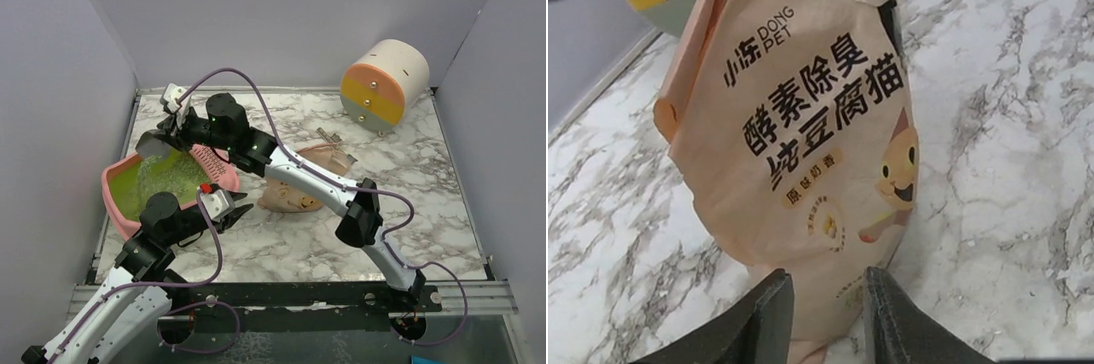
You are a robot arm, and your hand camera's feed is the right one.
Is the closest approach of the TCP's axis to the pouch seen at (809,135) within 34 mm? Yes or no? No
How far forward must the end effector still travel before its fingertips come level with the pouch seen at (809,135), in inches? 5.9 in
